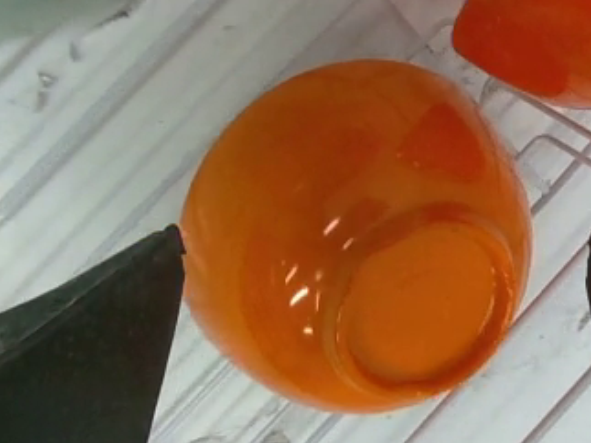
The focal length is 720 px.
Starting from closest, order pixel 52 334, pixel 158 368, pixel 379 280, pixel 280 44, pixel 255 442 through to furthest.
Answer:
1. pixel 52 334
2. pixel 158 368
3. pixel 379 280
4. pixel 280 44
5. pixel 255 442

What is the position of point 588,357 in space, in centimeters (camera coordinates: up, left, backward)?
(-6.6, -14.0, -33.5)

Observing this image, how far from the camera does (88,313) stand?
11.2cm

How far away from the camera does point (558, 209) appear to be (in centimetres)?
29.6

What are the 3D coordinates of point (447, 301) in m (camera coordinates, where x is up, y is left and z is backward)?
(-0.022, -0.041, -0.194)

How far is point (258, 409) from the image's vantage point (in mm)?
288

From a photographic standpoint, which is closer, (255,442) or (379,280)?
(379,280)

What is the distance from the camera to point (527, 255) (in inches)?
8.20

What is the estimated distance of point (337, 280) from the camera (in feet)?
0.606

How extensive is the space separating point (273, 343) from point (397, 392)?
3.7 centimetres

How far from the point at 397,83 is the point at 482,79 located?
2.61 inches

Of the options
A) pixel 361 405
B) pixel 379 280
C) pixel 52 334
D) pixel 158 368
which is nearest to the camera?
pixel 52 334

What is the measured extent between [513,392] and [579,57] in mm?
206

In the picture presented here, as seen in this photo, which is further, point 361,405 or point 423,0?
point 423,0

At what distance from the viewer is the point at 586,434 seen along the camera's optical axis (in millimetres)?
354

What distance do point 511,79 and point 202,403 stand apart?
168 millimetres

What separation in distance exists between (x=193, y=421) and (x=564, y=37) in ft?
0.643

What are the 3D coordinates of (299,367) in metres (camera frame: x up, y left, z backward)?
(-0.039, -0.002, -0.201)

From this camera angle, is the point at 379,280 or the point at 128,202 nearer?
the point at 379,280

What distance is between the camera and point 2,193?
9.03 inches

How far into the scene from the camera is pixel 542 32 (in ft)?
0.524

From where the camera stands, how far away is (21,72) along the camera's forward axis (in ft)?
0.713

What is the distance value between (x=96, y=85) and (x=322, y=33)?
7.4 cm
